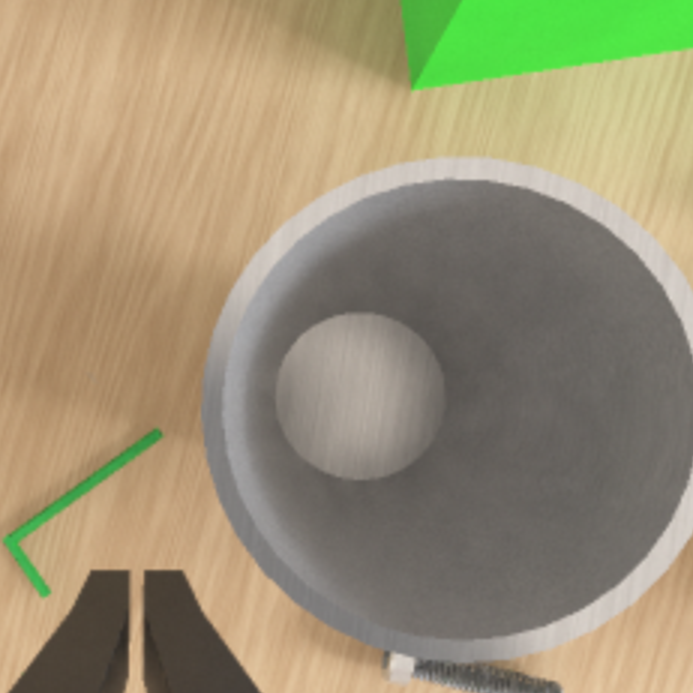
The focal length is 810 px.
Check whether the bolt at x=478, y=682 lies at a greater depth than pixel x=382, y=277. (yes/no) Answer: yes
What is the depth value of the cup at x=463, y=409? Answer: 198 millimeters
In this image, is the hex key at x=70, y=499 over 88 millimeters away from the camera? (yes/no) Answer: yes
What's the distance between the hex key at x=70, y=499 and the cup at x=463, y=409? Answer: 100 millimeters
What's the camera's distance to pixel x=442, y=118? Answer: 217 millimeters
Tell me the distance from the camera to pixel x=136, y=313. Answer: 205 millimeters
Estimate the distance from the camera to pixel x=631, y=211. Answer: 221 millimeters
Pixel x=70, y=562 — depth? Answer: 200 millimeters
